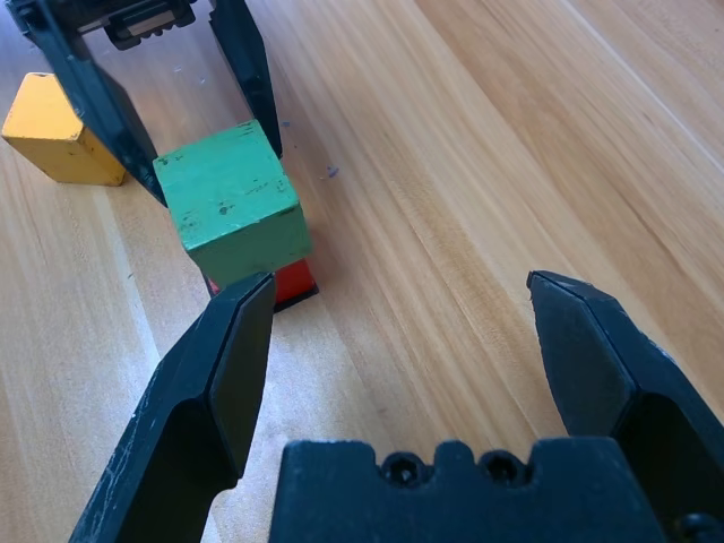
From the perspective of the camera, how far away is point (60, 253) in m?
0.225

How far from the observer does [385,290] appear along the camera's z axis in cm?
21.7

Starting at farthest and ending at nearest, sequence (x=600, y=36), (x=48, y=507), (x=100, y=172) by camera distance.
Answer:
(x=600, y=36) → (x=100, y=172) → (x=48, y=507)

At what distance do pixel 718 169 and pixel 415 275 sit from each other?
17.7cm

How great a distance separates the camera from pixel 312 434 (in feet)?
0.634

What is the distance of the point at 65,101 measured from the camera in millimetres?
211

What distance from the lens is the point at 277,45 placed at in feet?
0.902

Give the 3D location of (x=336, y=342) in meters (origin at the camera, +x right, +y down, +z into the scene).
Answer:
(-0.009, 0.034, 0.208)

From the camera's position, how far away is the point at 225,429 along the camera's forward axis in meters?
0.082

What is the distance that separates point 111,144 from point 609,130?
249 millimetres

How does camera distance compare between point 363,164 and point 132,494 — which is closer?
point 132,494

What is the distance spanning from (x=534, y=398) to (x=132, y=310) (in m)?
0.192

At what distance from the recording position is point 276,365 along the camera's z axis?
205 millimetres

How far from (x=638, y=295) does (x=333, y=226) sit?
0.154m

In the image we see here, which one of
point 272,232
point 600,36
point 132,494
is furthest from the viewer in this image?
point 600,36

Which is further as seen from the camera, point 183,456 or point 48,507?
point 48,507

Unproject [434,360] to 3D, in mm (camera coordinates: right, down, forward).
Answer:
(37, 42, 205)

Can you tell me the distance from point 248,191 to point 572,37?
24.3 centimetres

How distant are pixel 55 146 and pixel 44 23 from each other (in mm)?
75

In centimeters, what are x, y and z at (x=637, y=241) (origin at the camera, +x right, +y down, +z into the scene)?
(14.3, -1.4, 22.4)

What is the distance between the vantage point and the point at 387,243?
226 millimetres

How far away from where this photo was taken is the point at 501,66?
267 mm

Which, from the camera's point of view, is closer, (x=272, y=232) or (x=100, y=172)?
(x=272, y=232)
